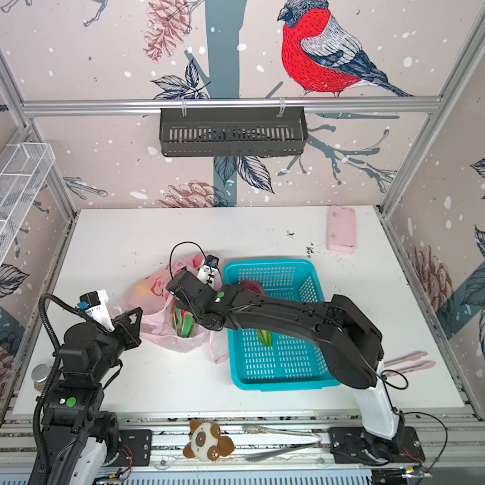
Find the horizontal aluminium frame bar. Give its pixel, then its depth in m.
(27, 106), 0.963 m
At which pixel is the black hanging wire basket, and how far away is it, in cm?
(211, 131), 110.0 cm
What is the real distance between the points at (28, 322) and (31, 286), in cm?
10.9
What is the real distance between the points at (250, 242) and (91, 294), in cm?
61.6
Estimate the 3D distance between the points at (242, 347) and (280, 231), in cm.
46.5
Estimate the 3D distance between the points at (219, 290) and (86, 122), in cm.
71.9
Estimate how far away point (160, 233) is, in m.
1.173
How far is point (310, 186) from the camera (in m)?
1.232
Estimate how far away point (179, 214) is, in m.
1.250
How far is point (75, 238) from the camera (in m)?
1.180
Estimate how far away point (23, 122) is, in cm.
97.8
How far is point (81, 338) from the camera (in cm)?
57.5
